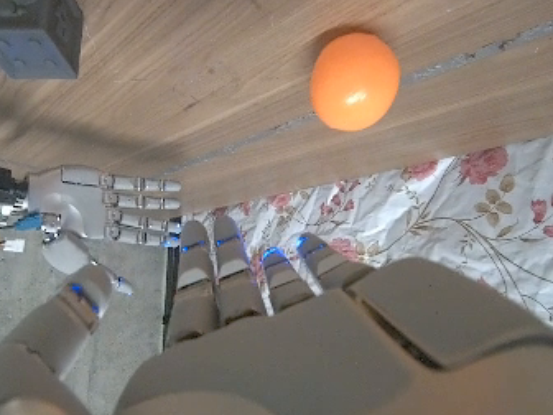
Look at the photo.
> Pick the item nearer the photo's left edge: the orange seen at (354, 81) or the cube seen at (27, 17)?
the cube
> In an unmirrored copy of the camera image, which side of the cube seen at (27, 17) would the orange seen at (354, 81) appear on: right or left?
right
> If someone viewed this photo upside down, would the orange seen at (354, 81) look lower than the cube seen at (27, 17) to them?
no
